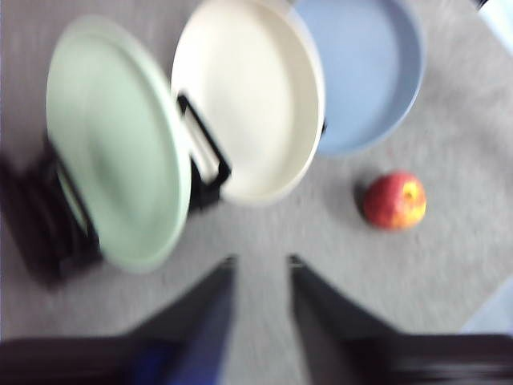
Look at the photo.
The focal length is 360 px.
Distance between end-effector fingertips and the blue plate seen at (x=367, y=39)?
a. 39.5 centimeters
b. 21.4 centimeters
a

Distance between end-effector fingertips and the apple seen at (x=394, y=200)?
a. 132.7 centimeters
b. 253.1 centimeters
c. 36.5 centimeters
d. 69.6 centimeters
c

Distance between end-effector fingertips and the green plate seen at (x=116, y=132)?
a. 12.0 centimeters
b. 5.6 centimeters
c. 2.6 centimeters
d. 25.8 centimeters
d

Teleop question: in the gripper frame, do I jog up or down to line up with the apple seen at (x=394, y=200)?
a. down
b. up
a

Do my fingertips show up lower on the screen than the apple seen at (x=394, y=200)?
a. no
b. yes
b

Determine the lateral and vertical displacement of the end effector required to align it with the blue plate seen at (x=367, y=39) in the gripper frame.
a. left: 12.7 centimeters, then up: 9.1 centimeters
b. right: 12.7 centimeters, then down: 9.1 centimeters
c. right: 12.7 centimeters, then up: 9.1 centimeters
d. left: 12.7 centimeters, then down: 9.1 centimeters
c

